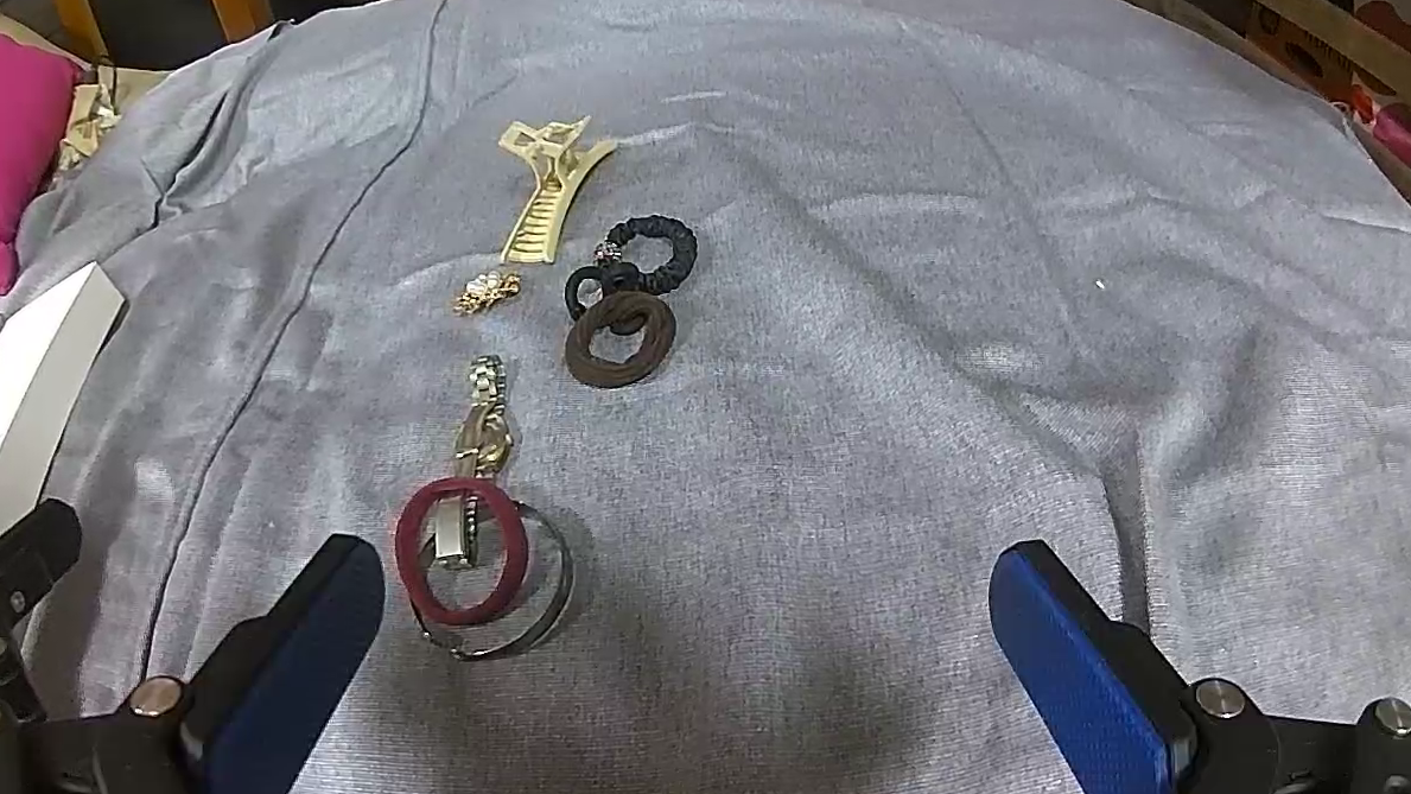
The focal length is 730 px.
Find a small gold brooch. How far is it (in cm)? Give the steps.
Location: (494, 286)
Opposite edges: (452, 308), (518, 275)
Span in the image = √((518 - 452)² + (308 - 275)²) = 74 px
Real span ≈ 3.8 cm
Depth = focal length · real span / span in the image = 730 · 3.8 / 74 = 37.5 cm
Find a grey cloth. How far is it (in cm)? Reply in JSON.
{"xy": [1035, 265], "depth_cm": 30.8}
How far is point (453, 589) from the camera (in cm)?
23.5
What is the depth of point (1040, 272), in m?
0.30
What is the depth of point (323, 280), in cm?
42.0
